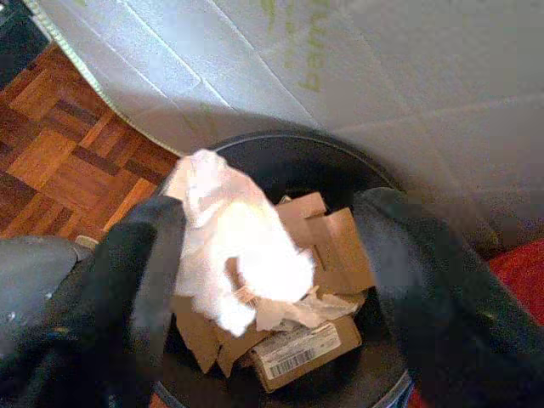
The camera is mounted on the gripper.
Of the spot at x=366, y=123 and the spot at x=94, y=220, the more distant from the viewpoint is the spot at x=94, y=220.
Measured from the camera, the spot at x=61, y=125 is 0.788 m away.
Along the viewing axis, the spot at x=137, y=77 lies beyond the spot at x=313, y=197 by 0.087 m.
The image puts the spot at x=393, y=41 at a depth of 0.231 m.
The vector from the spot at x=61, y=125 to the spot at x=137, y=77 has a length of 0.401 m.
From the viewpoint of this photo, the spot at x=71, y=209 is 0.710 m away.
